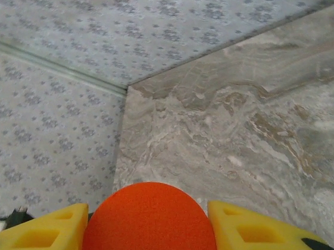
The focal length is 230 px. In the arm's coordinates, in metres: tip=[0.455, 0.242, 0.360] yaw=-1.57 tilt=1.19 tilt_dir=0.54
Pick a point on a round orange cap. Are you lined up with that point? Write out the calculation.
Round orange cap: at (149, 227)
Where the gripper would land if lowered vertically: (146, 214)
Error right in the picture ~ 0.009 m
Error up in the picture ~ -0.006 m
Picture right, in the arm's axes = (cos(yaw), sin(yaw)) = (cos(-1.57), sin(-1.57)) = (0.001, -1.000)
Picture up, in the arm's axes = (-sin(yaw), cos(yaw)) = (1.000, 0.001)
Move = error right * picture right + error up * picture up = 0.009 * (0.001, -1.000) + (-0.006) * (1.000, 0.001) = (-0.006, -0.009) m
Target = tip + move = (0.455, 0.242) + (-0.006, -0.009) = (0.449, 0.233) m
Distance to move = sqrt((-0.006)**2 + (-0.009)**2) = 0.011 m
Lined up (within 0.02 m)? 0.011 < 0.02, so yes
